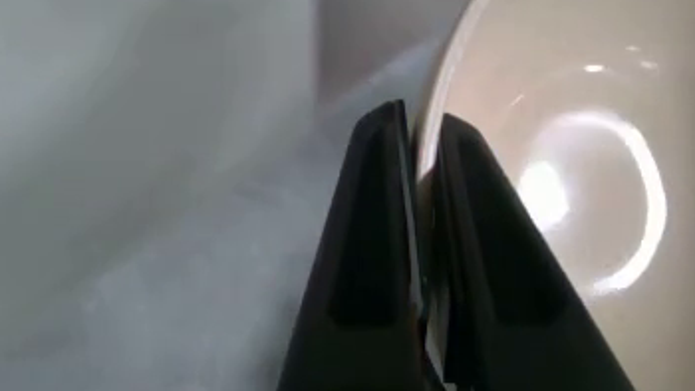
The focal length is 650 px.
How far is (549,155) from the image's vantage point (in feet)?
0.556

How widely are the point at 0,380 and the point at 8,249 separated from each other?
1.126ft

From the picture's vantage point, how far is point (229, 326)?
2.311 ft

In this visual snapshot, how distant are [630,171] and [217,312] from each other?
582 mm

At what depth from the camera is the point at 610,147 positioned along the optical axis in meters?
0.173

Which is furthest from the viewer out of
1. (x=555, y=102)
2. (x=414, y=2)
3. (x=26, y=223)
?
(x=414, y=2)

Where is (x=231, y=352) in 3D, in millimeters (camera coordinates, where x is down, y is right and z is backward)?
(167, -124, -710)

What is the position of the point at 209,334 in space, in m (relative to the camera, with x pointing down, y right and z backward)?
(0.147, -0.146, -0.704)

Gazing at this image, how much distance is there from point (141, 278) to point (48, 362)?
12.5 cm

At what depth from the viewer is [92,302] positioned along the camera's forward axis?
684mm

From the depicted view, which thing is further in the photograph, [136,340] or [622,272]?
[136,340]

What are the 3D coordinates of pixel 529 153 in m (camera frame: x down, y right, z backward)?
(-0.011, 0.047, -0.168)

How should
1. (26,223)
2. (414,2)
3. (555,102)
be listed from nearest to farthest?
1. (555,102)
2. (26,223)
3. (414,2)

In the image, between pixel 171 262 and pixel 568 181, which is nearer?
pixel 568 181

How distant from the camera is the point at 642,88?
0.170m

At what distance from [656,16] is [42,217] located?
1.153ft

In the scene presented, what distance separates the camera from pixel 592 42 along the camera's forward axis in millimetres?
161

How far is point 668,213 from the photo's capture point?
0.581 feet

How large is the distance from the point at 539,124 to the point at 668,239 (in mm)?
51

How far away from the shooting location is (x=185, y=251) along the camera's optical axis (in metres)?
0.692

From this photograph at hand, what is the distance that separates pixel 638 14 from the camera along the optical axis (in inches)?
6.15

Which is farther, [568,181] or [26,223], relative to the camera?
[26,223]
